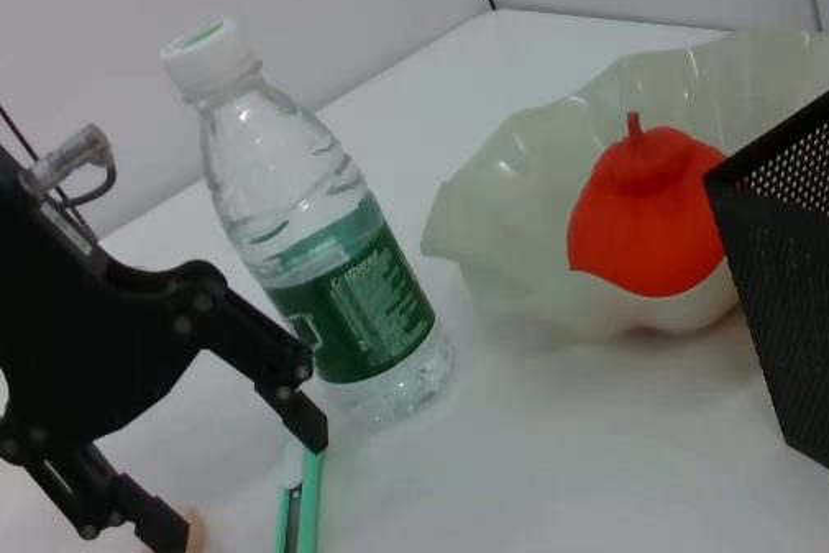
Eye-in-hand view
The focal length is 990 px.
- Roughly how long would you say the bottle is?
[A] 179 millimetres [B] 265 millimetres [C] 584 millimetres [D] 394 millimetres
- A
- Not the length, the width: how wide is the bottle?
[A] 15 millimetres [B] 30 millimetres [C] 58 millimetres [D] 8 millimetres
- C
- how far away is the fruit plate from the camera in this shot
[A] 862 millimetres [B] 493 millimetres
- B
